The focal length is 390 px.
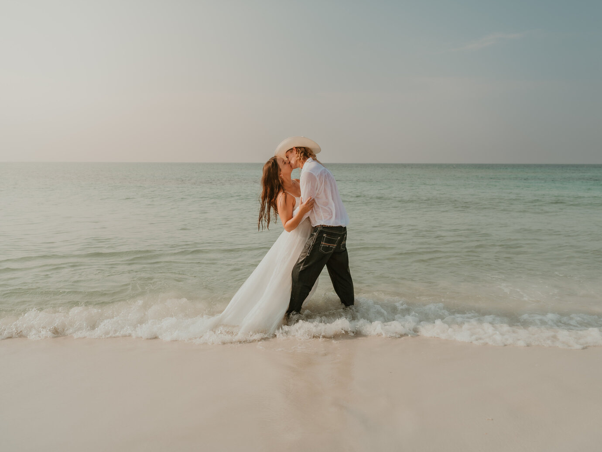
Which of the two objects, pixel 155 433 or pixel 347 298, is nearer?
pixel 155 433

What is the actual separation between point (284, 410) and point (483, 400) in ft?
5.09

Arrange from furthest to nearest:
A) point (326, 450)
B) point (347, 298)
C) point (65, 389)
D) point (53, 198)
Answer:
point (53, 198) → point (347, 298) → point (65, 389) → point (326, 450)

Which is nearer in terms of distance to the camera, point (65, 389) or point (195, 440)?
point (195, 440)

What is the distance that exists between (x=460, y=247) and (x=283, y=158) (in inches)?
232

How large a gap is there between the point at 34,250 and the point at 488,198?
67.7 feet

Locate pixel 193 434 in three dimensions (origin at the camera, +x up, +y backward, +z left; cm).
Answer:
(-140, -254, 73)

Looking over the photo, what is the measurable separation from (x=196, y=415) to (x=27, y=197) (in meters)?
22.3

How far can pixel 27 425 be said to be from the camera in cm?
263

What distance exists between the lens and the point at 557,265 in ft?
24.5

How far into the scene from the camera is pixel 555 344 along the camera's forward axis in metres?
4.15

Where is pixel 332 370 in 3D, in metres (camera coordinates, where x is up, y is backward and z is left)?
(-1.32, -3.53, -0.28)

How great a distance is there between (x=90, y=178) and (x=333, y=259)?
47.1m

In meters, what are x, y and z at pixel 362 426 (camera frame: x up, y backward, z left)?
(-1.39, -2.68, -0.42)

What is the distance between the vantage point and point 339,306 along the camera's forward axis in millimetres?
5174

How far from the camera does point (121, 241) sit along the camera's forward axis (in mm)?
9056

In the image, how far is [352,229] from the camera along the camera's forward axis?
37.8 feet

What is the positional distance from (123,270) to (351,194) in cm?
1961

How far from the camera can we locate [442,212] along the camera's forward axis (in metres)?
15.4

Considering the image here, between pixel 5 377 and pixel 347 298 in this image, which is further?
pixel 347 298

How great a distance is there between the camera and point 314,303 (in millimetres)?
5327

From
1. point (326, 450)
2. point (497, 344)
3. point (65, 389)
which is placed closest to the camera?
point (326, 450)

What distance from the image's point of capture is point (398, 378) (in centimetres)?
339
